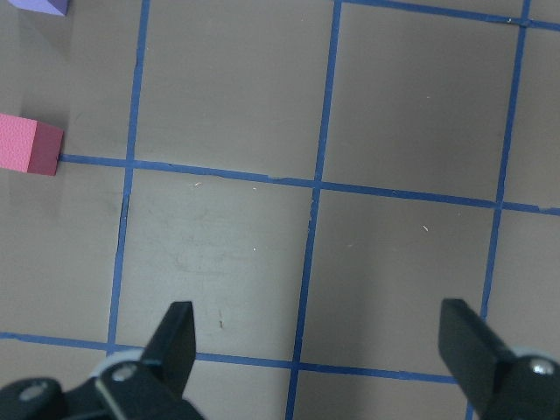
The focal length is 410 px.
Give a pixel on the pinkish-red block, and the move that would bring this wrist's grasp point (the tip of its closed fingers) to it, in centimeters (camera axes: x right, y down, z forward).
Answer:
[31,143], offset (-29.7, -11.1, 29.6)

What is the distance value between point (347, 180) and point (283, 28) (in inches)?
8.25

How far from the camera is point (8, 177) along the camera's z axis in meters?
0.51

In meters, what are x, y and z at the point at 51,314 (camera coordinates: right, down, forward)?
(-0.301, 0.135, 0.520)

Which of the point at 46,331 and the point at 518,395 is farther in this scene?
the point at 46,331

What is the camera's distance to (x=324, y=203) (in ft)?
1.73

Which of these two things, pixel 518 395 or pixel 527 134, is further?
pixel 527 134

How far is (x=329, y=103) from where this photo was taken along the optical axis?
52.3 cm

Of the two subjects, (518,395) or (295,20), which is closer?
(518,395)

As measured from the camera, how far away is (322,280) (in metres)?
0.53

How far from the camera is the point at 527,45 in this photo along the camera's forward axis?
0.53m

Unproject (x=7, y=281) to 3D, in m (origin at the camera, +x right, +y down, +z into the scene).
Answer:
(-0.355, 0.092, 0.516)

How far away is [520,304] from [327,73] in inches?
15.58

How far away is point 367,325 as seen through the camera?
534 mm

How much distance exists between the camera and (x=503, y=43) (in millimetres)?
527

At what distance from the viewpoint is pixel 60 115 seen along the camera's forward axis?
1.678 feet

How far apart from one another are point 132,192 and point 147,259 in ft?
0.29

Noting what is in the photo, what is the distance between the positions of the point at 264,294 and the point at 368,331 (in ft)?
0.47
